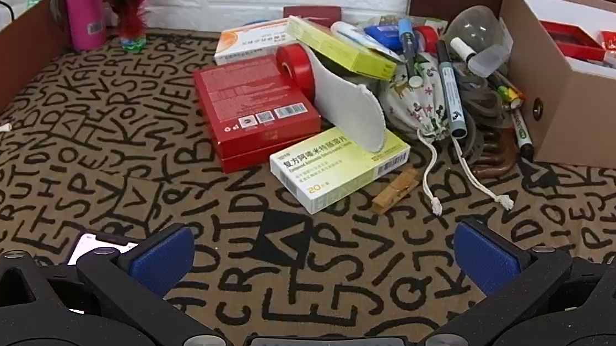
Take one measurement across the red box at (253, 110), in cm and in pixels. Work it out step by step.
Physical size ≈ 10.4 cm
Edge pixels: (206, 123), (307, 96)
Size in pixels = √((307 − 206)² + (123 − 96)²) = 105 px
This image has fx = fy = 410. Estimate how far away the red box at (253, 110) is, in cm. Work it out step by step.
Distance from the camera = focal length × physical size ÷ size in pixels = 410 × 10.4 ÷ 105 = 40.6 cm
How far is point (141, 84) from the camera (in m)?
0.497
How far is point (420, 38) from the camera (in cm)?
50.8
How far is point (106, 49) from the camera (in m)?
0.569
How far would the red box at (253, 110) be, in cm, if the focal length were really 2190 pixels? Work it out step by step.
Distance from the camera = focal length × physical size ÷ size in pixels = 2190 × 10.4 ÷ 105 = 216.9 cm
